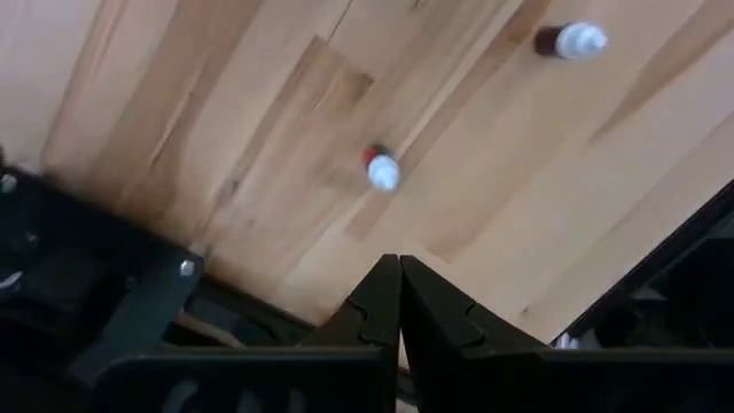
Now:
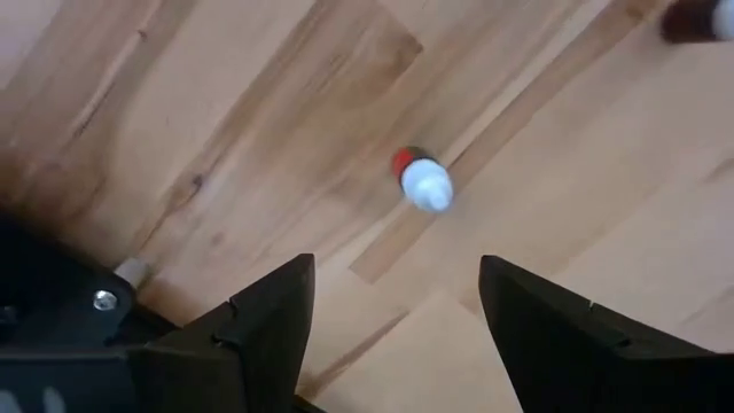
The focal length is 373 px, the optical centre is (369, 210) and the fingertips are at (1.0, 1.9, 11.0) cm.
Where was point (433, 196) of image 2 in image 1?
[386, 181]
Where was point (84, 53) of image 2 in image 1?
[155, 111]
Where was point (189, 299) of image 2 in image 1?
[236, 265]
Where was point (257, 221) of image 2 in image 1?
[277, 207]
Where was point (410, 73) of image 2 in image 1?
[367, 98]
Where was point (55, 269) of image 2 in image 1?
[154, 250]
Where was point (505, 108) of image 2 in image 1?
[434, 114]
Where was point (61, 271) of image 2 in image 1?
[157, 251]
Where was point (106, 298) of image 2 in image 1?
[188, 266]
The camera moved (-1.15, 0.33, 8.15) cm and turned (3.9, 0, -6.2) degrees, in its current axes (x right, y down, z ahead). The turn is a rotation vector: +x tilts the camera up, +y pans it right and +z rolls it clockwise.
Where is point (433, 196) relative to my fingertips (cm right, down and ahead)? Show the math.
In image 1: (386, 181)
Lens distortion: small
Without the rotation = (386, 181) rotated by (-3.9, 0, 6.2) degrees = (388, 208)
Disparity in x = 388 - 433 = -45 px
Pixels from centre = 388 - 369 = 19 px
Depth = (focal length * move right - pixels from centre * move ahead) / disparity = (373 * (-1.15) - 19 * 8.15) / (-45) = (-428.95 - 154.85) / (-45) = -583.8 / (-45) = 13.0 cm
Right of the camera = (x - centre x) * depth / focal length = (433 - 369) * 13.0 / 373 = 2.2 cm
Down from the camera = (y - centre y) * depth / focal length = (196 - 210) * 13.0 / 373 = -0.5 cm
Offset = (right, down, depth) - fingertips = (2.2, -0.5, 13.0) - (1.0, 1.9, 11.0) = (1.2, -2.4, 2.0) cm
Is that point where the fingertips would close? no
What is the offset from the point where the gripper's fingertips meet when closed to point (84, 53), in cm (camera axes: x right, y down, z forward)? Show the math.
In image 1: (155, 111)
Lens distortion: small
Without the rotation = (155, 111) rotated by (-3.9, 0, 6.2) degrees = (169, 116)
Disparity in x = 169 - 84 = 85 px
Pixels from centre = 169 - 369 = -200 px
Depth = (focal length * move right - pixels from centre * move ahead) / disparity = (373 * (-1.15) - (-200) * 8.15) / 85 = (-428.95 - (-1630)) / 85 = 1201.05 / 85 = 14.1 cm
Right of the camera ~ -11.0 cm
Down from the camera ~ -6.0 cm
Offset = (right, down, depth) - fingertips = (-11.0, -6.0, 14.1) - (1.0, 1.9, 11.0) = (-12.0, -7.9, 3.1) cm
Is that point where the fingertips would close? no
